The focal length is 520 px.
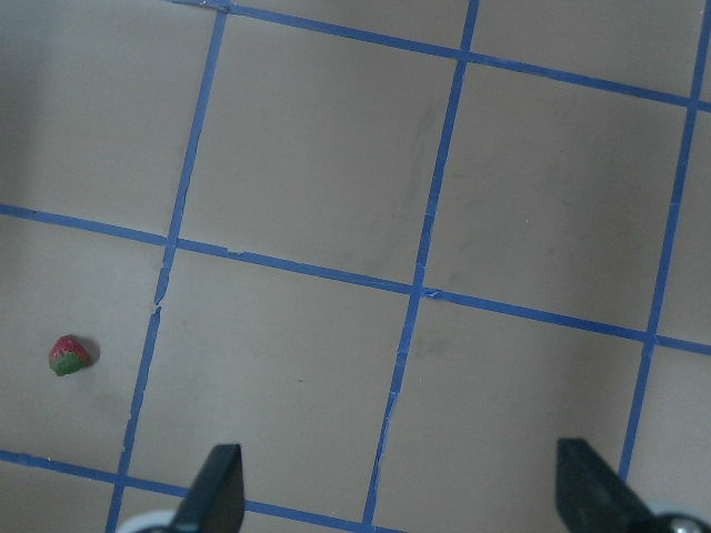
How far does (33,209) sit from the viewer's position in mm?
503

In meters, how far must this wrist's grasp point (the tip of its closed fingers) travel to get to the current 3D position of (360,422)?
0.36

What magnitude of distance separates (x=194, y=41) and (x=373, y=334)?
0.34 m

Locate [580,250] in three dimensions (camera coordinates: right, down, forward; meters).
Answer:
(0.220, -0.018, 0.509)

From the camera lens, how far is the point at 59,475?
50.0 cm

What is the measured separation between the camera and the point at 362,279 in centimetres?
50.6

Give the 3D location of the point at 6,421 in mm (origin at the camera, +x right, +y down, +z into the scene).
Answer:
(-342, 149, 500)

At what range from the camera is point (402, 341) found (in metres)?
0.51

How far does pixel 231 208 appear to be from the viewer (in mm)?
505

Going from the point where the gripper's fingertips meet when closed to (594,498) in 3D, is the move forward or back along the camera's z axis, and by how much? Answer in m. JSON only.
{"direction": "back", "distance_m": 0.039}

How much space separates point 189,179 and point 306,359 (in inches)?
8.27

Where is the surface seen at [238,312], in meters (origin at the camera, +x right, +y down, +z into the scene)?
(-0.116, 0.043, 0.504)

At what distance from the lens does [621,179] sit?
0.51 m

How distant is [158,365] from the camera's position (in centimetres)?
50.2

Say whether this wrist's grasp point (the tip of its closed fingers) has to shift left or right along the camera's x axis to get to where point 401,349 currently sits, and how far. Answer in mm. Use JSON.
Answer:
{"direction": "right", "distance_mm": 31}

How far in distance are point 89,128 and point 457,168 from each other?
0.36 m

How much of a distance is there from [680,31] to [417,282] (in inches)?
14.35

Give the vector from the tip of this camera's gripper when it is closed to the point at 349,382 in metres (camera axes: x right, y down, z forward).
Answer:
(-0.020, 0.054, 0.344)

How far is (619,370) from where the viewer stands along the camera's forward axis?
508 mm

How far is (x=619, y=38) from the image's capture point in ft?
1.68

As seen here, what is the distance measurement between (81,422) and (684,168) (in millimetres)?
644

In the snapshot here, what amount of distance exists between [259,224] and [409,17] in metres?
0.25
